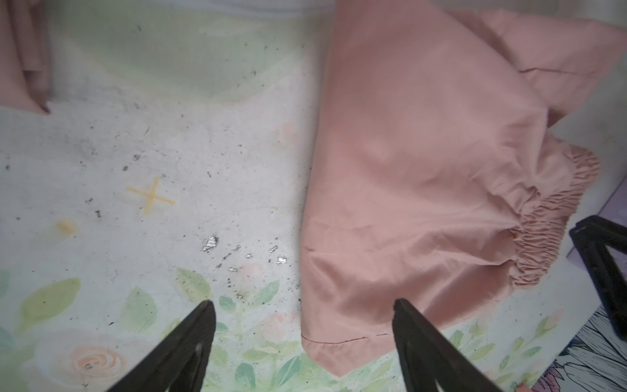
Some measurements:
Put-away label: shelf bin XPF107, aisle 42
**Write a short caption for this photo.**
A dusty pink garment lies on a pale, leaf-patterned surface below a dark gripper.

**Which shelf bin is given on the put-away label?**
Shelf bin XPF107

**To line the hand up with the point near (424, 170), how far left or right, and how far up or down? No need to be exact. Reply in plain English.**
Aiming the tool tip at the point near (424, 170) without moving forward requires 9 centimetres right and 3 centimetres up.

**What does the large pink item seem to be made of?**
It seems to be made of a soft, thin woven fabric.

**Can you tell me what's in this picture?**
A dusty pink piece of clothing with a gathered edge is spread on a pale surface printed with green leaves and flowers, with part of another pinkish cloth at the upper left, some purple at the right and black gripper fingers at the bottom.

